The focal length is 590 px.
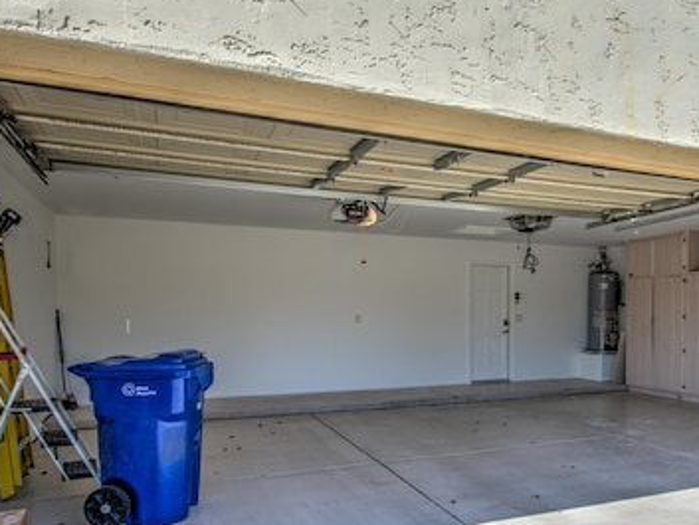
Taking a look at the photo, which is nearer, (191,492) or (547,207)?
(191,492)

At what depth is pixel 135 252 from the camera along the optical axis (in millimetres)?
8683

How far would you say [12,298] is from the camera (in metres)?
5.88

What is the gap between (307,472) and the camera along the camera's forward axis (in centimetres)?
508

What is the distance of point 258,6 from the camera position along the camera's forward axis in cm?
225

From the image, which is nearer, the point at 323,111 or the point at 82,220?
the point at 323,111

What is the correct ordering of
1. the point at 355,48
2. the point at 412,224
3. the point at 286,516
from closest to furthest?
the point at 355,48, the point at 286,516, the point at 412,224

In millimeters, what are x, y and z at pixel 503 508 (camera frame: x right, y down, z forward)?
(1083, 1723, 3922)

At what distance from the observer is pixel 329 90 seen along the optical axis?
2334mm

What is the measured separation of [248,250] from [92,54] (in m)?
6.99

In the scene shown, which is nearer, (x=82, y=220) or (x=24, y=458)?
(x=24, y=458)

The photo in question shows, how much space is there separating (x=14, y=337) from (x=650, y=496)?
478cm

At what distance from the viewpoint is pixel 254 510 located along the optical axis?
412 cm

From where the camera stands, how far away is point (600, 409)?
7.83m

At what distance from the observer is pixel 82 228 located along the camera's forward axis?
335 inches

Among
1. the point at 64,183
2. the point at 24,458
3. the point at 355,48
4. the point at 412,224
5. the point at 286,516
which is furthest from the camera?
the point at 412,224

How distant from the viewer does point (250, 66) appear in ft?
7.29

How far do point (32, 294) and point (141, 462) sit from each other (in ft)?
12.4

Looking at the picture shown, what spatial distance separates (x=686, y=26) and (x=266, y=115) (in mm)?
2152

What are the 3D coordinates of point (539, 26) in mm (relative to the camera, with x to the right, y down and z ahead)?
(841, -1026, 2603)

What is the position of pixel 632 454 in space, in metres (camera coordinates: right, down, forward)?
(2.73, 1.85, 5.28)

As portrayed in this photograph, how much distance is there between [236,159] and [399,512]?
2.92m

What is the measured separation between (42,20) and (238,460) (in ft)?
14.2
